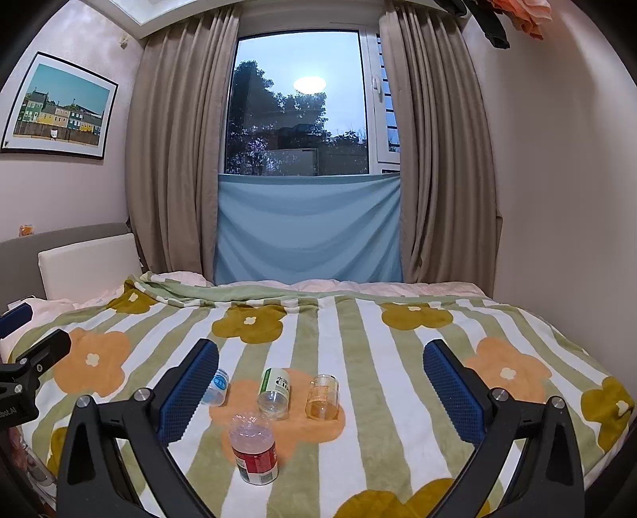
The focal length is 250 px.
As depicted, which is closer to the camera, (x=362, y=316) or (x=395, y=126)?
(x=362, y=316)

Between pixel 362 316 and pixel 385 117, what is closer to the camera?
pixel 362 316

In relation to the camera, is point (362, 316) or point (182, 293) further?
point (182, 293)

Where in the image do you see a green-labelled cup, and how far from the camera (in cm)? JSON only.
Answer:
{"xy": [275, 392], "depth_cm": 41.9}

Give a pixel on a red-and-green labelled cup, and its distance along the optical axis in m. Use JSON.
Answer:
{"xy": [254, 450], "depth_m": 0.248}

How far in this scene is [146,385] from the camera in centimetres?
43.7

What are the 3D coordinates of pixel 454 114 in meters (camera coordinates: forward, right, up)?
(1.001, 0.762, 0.886)

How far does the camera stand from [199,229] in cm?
116.8

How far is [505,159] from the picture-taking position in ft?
2.951

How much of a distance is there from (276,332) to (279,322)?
4.9cm

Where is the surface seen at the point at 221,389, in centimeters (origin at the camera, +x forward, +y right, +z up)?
(43.1, -19.9, -24.0)

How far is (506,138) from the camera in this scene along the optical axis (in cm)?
84.5

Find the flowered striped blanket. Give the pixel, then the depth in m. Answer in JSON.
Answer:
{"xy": [358, 458], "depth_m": 0.305}

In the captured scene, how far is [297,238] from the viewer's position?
1.336 m

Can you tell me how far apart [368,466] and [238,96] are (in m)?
1.741

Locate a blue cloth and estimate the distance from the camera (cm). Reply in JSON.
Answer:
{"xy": [306, 231], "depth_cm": 133.0}

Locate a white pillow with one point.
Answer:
[85, 264]

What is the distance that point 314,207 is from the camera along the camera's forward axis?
1.304 meters

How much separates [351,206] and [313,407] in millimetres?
1108

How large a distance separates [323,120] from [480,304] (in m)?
1.257

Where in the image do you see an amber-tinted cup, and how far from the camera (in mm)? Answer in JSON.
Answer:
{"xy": [322, 396], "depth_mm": 404}

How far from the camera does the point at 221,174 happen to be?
1.246 m

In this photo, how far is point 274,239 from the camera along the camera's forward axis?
133.3 cm
